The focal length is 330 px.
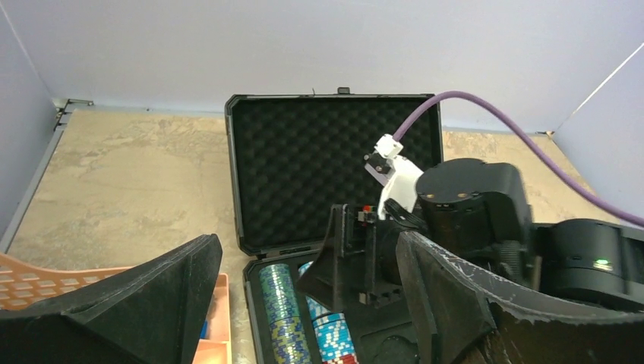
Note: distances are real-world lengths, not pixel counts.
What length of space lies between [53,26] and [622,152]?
1148 millimetres

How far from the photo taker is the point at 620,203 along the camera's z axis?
2.445 feet

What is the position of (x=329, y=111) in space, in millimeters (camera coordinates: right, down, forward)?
(4, -106, 473)

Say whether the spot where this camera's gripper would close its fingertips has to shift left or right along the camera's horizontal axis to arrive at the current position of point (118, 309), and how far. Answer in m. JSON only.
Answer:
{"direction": "left", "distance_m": 0.041}

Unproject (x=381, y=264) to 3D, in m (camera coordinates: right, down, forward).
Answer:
(0.051, 0.073, 0.303)

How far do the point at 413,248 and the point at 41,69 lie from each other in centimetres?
69.9

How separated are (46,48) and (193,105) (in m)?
0.235

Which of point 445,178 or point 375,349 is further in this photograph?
point 375,349

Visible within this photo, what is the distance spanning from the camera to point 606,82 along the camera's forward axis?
30.84 inches

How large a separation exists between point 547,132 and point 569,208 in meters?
0.295

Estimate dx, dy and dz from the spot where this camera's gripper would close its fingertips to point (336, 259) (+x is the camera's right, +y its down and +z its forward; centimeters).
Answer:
(1.6, 4.4, 15.3)

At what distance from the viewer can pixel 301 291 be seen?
1.160 ft

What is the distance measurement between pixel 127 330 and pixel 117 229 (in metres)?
0.455

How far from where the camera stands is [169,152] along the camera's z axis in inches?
22.27

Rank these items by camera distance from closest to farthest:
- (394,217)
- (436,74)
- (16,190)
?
1. (394,217)
2. (16,190)
3. (436,74)

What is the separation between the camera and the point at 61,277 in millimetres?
336

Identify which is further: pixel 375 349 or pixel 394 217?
pixel 375 349

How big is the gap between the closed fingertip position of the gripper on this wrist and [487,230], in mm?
132

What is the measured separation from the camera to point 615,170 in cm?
75.7

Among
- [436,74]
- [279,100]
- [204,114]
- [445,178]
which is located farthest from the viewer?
[436,74]

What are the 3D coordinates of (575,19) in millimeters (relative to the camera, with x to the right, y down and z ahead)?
(494, -331, 642)

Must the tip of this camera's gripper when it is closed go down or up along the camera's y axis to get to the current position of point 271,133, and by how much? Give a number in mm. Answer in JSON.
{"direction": "up", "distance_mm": 95}

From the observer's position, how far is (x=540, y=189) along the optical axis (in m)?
0.726

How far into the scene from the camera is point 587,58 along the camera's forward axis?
0.723m

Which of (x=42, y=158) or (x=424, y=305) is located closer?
(x=424, y=305)

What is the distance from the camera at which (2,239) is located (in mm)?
427

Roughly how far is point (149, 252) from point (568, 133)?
1.016 meters
